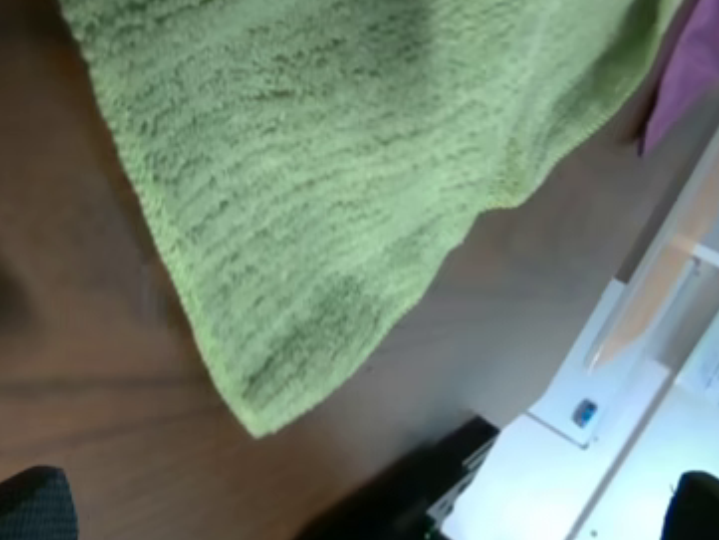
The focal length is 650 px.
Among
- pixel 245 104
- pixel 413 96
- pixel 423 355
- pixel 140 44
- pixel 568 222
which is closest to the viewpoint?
pixel 140 44

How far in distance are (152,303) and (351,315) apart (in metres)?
0.075

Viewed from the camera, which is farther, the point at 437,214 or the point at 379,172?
the point at 437,214

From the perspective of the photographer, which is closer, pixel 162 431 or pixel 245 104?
pixel 245 104

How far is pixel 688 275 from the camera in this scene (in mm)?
3228

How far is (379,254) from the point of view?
20.6cm

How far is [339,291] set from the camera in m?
0.195

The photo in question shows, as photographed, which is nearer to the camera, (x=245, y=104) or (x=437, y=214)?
(x=245, y=104)

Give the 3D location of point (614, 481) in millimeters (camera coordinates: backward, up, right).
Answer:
(-3228, -1062, 1283)

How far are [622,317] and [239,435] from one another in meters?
1.096

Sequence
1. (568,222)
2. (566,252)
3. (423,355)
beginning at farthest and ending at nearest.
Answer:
(566,252) > (568,222) > (423,355)

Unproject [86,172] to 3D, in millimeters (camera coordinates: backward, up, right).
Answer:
(-110, 17, -46)

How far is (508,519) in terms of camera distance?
11.208ft

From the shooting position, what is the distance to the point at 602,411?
10.846 ft

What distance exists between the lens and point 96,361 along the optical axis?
0.449ft

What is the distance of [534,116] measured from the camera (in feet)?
0.831

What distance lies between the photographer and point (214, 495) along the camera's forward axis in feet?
0.706

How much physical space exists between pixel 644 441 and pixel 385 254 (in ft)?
11.238

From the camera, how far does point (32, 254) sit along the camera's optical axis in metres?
0.110

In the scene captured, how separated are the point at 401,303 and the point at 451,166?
5.1 centimetres

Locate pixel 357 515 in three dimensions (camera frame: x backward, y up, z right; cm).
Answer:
(-36.2, -13.8, -0.1)

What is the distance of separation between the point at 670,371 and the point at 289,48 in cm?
350.0

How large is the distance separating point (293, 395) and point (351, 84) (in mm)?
92
